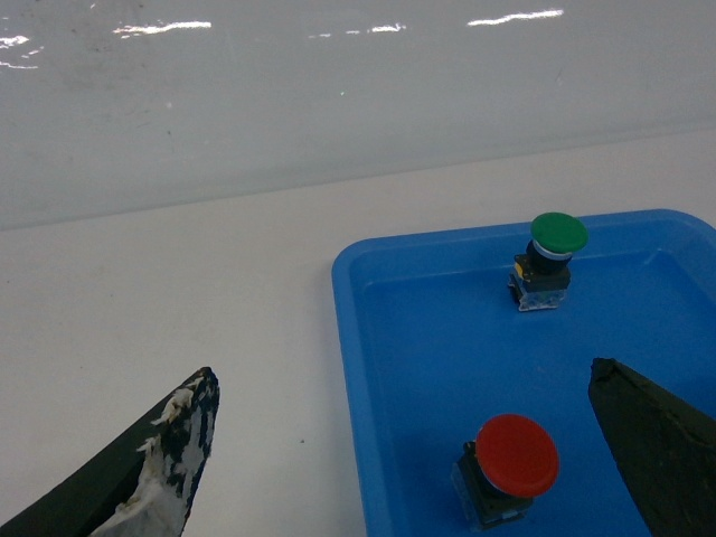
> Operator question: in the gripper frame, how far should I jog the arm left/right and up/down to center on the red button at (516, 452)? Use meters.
In the tool frame, pointing the fingers straight at the red button at (516, 452) calls for a shift of 0.059 m to the right and 0.103 m down.
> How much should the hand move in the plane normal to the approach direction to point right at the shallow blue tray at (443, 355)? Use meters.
To line the gripper up with the shallow blue tray at (443, 355) in its own frame, it should move 0.046 m to the right and 0.144 m down.
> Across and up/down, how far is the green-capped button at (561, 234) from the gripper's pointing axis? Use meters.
Move the gripper 0.122 m to the right and 0.058 m down.
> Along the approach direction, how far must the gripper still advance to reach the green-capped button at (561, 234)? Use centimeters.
Approx. 20.5 cm.
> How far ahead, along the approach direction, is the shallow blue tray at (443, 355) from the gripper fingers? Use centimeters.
18.1 cm.
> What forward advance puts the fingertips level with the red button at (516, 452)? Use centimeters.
Still 6.4 cm.
